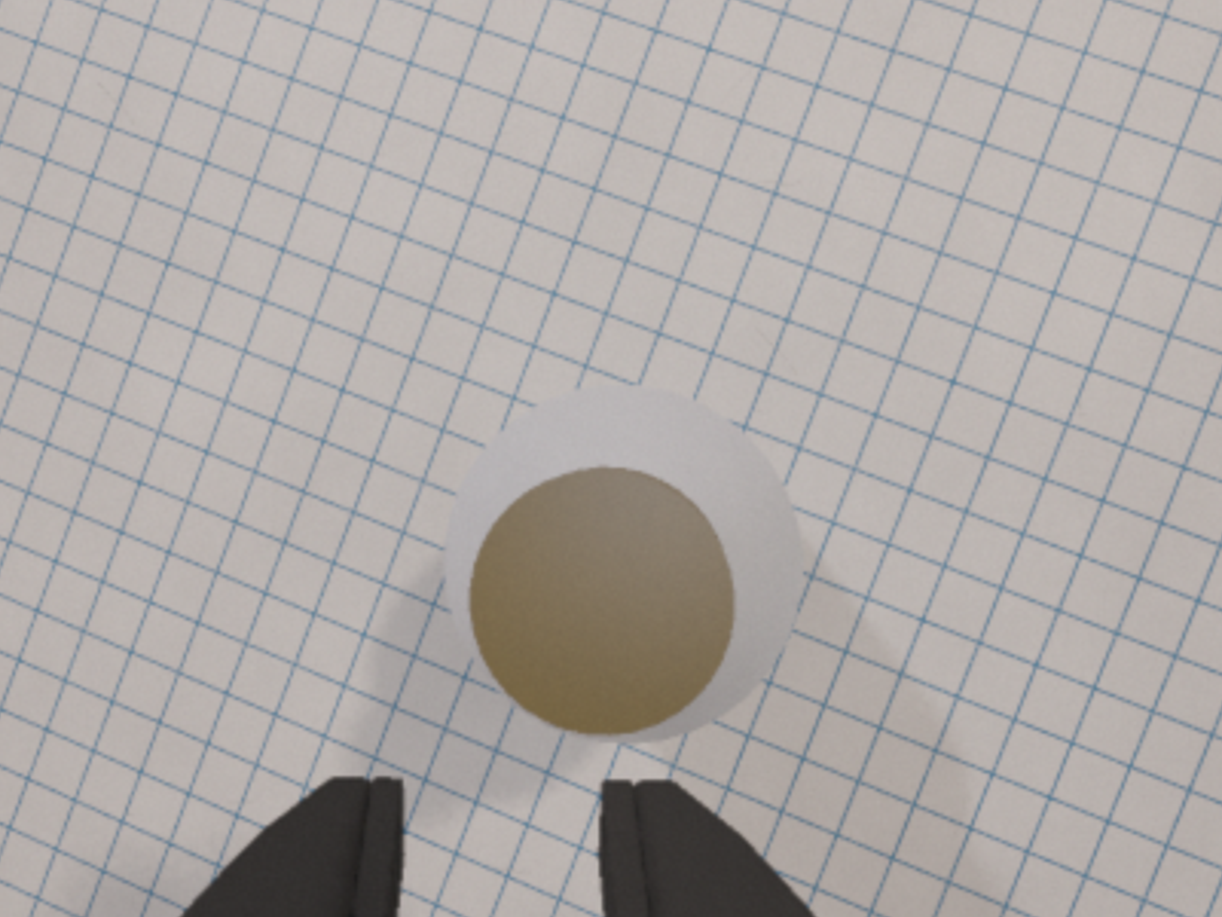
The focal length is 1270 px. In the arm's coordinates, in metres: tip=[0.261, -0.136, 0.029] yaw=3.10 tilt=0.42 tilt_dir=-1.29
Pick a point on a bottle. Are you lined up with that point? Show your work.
Bottle: at (624, 563)
Going straight down, the gripper lands at: (558, 699)
Gap right in the picture ≈ 0.007 m
Gap up in the picture ≈ 0.015 m
Picture right, in the arm's axes = (cos(yaw), sin(yaw)) = (cos(3.10), sin(3.10)) = (-0.999, 0.042)
Picture up, in the arm's axes = (-sin(yaw), cos(yaw)) = (-0.042, -0.999)
Move = gap right × picture right + gap up × picture up = 0.007 × (-0.999, 0.042) + 0.015 × (-0.042, -0.999) = (-0.008, -0.015) m
New position = tip + move = (0.261, -0.136) + (-0.008, -0.015) = (0.253, -0.151) m
Length of the move = √((-0.008)² + (-0.015)²) = 0.017 m
Lined up (within 0.02 m)? 0.017 < 0.02, so yes
